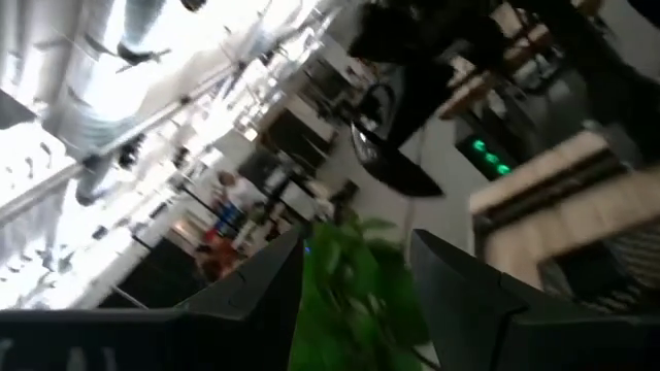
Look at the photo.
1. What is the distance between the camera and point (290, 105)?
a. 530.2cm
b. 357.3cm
a
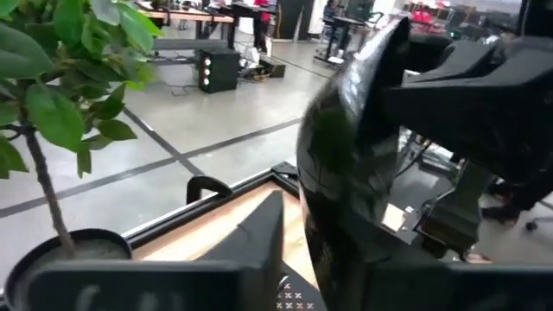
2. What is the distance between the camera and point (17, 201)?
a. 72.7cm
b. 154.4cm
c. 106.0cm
b
